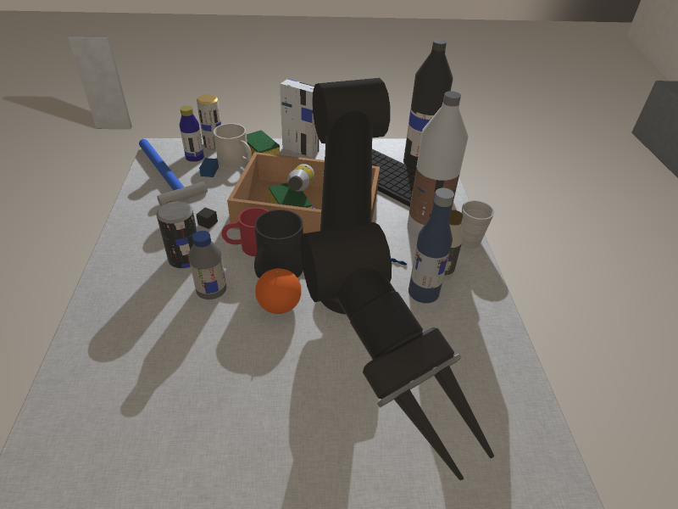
[request] In terms of distance from the camera, does the box at (x=298, y=118) exceed the spot at (x=108, y=495)?
[reply] yes
[request] In terms of distance from the camera, does the bottle at (x=207, y=266) exceed the cup at (x=475, y=225)?
[reply] no
[request] In terms of distance from the camera, does the spot at (x=217, y=164) exceed the spot at (x=656, y=411)?
[reply] no
[request] In terms of distance from the camera, does the spot at (x=267, y=224) exceed the spot at (x=219, y=170)?
[reply] no
